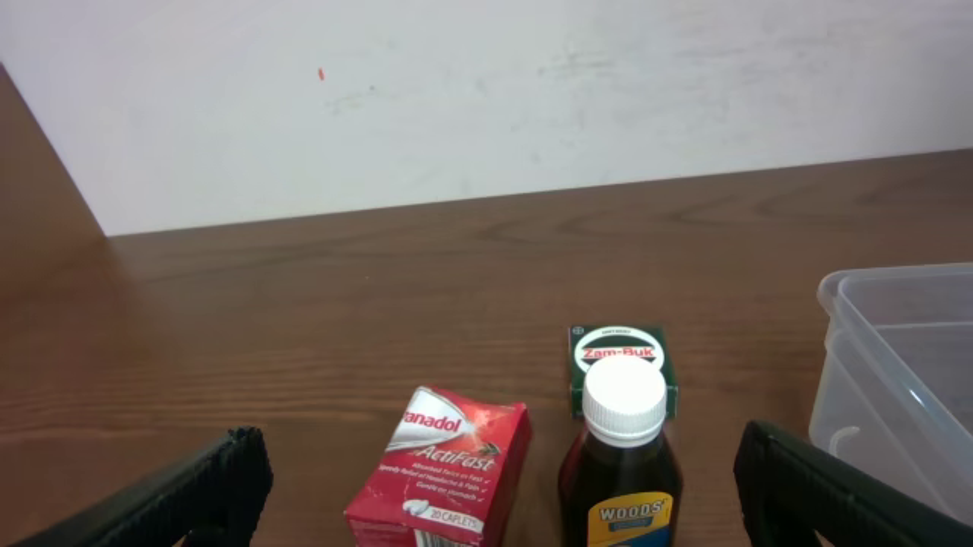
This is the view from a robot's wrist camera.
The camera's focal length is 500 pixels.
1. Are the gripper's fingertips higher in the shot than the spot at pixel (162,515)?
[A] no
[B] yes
B
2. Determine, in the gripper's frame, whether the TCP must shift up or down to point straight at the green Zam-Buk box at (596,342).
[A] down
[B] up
A
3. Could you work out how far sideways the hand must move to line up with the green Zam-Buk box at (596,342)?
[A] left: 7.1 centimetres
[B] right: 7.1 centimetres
B
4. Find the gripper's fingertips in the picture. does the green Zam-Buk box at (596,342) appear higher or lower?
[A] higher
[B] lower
A
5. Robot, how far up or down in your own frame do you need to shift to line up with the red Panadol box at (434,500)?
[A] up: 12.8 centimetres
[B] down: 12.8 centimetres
B
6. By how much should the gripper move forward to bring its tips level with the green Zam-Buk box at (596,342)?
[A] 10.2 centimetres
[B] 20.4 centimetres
B
